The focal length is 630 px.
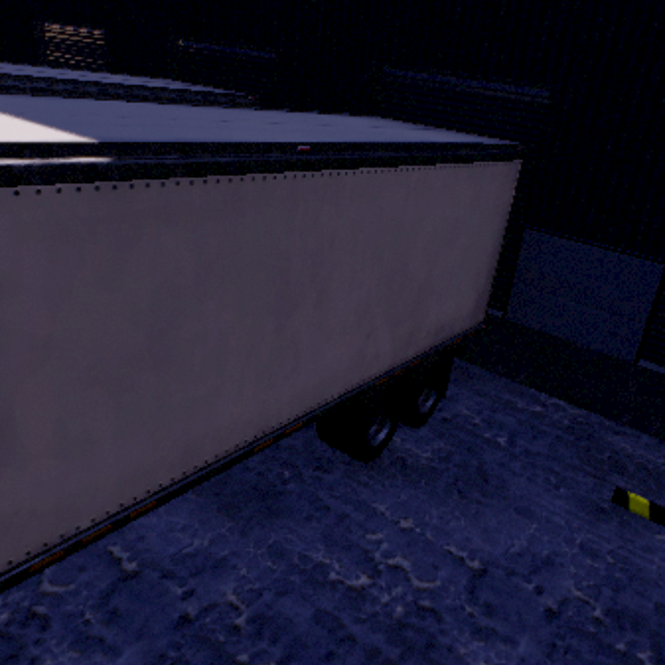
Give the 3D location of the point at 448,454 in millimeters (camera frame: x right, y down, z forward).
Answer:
(1585, 1656, 8674)

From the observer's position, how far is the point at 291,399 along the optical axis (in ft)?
20.2

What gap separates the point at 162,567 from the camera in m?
6.26

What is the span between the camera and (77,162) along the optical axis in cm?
353

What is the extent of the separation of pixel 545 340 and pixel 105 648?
7.20 metres

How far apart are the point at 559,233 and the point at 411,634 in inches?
229

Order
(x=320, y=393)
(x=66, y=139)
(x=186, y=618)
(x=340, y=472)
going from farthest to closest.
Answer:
(x=340, y=472)
(x=320, y=393)
(x=186, y=618)
(x=66, y=139)

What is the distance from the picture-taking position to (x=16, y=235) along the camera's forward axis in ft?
11.2

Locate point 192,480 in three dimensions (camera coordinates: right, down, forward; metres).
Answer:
(-1.17, 1.23, 5.32)

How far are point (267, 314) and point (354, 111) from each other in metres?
6.26

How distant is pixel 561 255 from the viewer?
30.0 feet

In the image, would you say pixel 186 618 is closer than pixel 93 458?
No

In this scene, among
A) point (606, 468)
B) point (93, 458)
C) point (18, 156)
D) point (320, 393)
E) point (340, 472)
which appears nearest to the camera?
point (18, 156)

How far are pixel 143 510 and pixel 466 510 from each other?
416 centimetres

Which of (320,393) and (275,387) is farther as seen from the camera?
(320,393)

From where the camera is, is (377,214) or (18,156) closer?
(18,156)

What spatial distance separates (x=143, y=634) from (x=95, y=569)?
92 cm

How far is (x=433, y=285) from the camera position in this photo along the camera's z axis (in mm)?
7904

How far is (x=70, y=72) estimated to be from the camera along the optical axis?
10.4 meters

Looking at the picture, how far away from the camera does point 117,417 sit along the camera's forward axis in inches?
175

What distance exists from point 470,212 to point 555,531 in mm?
4011

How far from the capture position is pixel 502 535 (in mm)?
7301

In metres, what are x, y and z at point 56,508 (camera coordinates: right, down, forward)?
(-1.86, 1.17, 4.28)
